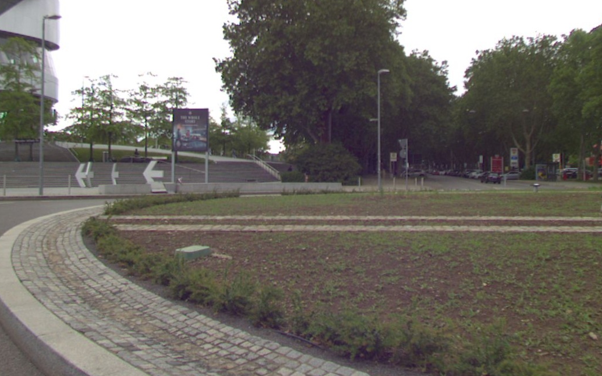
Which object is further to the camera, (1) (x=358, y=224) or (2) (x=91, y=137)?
(2) (x=91, y=137)

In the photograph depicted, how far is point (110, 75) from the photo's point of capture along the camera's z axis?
63490 mm

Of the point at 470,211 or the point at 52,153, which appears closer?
the point at 470,211

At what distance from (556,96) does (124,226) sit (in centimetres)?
7064

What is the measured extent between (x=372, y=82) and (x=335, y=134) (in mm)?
12686

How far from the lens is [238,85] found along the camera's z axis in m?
54.4

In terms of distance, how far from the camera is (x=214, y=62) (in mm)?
55032

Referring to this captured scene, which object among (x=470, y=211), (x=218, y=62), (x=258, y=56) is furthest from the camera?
(x=218, y=62)

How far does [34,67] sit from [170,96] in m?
16.7

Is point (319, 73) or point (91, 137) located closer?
point (319, 73)

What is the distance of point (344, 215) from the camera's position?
11889 millimetres

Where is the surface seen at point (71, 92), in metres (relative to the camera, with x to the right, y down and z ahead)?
(-27.88, -11.22, 68.82)

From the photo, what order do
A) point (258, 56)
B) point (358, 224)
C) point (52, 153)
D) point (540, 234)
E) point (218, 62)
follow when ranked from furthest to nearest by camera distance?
point (52, 153), point (218, 62), point (258, 56), point (358, 224), point (540, 234)

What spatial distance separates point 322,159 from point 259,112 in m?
6.92

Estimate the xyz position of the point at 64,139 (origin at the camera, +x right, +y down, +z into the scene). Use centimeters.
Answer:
(-2892, -576, 6990)

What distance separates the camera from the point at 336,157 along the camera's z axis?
51.6 m

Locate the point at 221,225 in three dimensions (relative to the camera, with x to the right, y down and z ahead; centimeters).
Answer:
(-143, 64, 1045)

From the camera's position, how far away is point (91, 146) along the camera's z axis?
218 feet

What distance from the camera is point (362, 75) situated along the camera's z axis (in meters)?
54.3

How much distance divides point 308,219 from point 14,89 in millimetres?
58687

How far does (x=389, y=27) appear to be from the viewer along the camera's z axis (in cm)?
4934

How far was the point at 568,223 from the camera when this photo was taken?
988 centimetres

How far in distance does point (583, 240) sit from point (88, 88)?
70.4 meters
